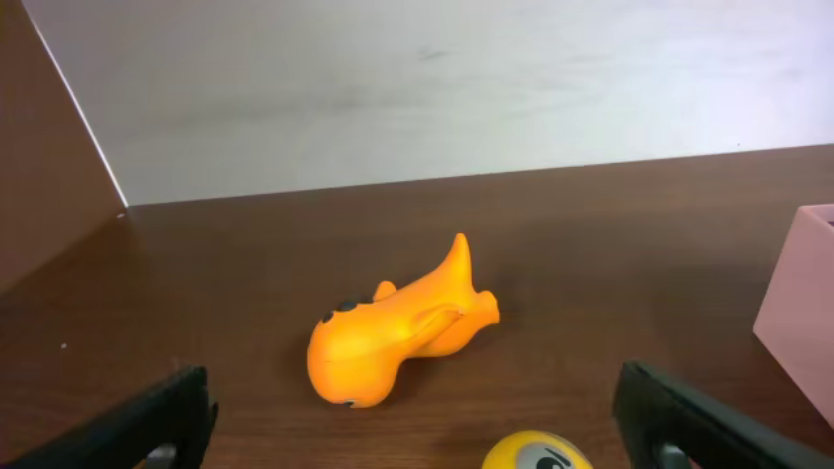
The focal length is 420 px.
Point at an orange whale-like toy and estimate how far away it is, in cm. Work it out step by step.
Location: (421, 319)
Edges: (313, 382), (471, 286)
Apparent size = √((471 - 313)² + (382 - 286)²) = 185 px
Actual size ≈ 12.6 cm
Depth = focal length × actual size / apparent size = 420 × 12.6 / 185 = 28.6 cm
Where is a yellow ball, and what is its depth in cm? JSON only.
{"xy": [531, 450], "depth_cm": 19.4}
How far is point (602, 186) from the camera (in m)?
0.54
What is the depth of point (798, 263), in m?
0.25
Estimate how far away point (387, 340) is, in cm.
27.5
